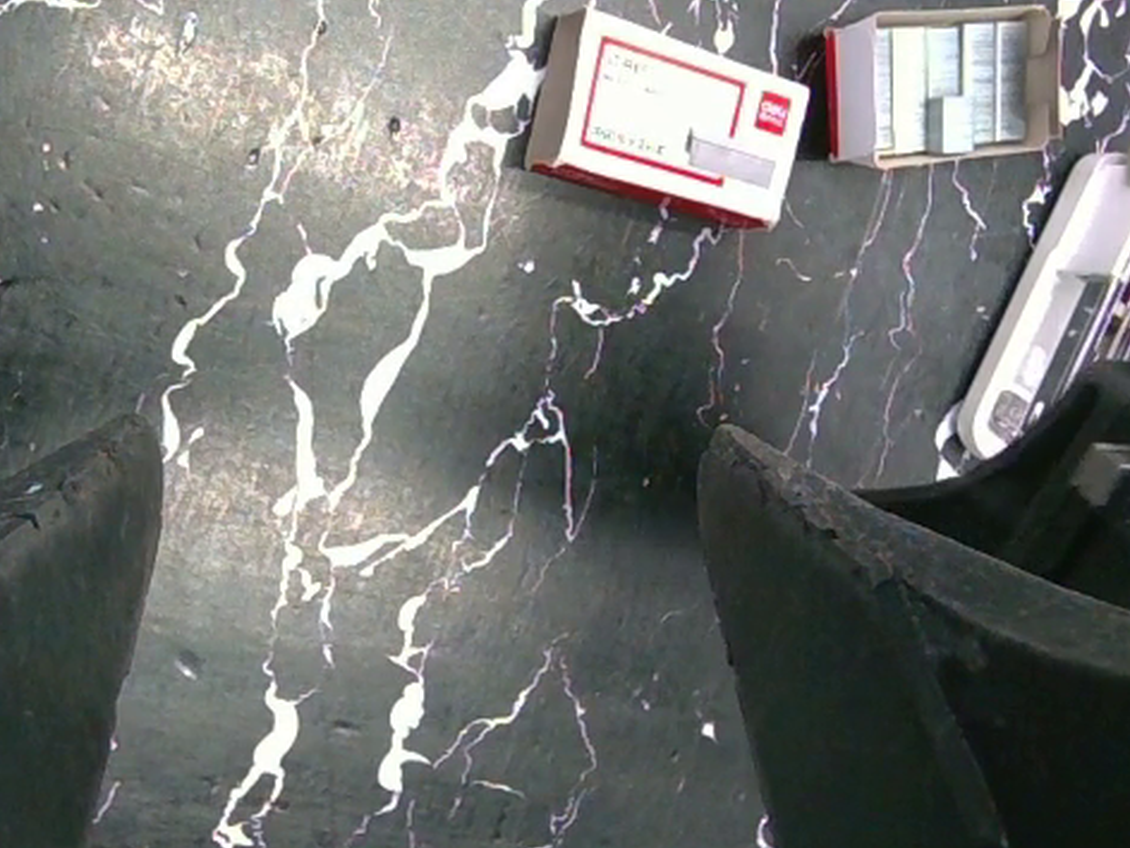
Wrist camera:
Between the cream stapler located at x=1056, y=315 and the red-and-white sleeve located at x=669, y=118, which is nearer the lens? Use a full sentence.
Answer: Between the red-and-white sleeve located at x=669, y=118 and the cream stapler located at x=1056, y=315, the one that comes first in depth is the red-and-white sleeve.
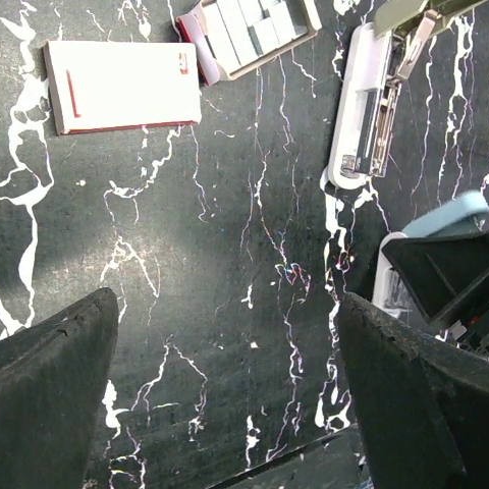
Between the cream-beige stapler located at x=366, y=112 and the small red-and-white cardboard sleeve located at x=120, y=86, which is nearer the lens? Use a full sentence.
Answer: Between the small red-and-white cardboard sleeve located at x=120, y=86 and the cream-beige stapler located at x=366, y=112, the one that comes first in depth is the small red-and-white cardboard sleeve.
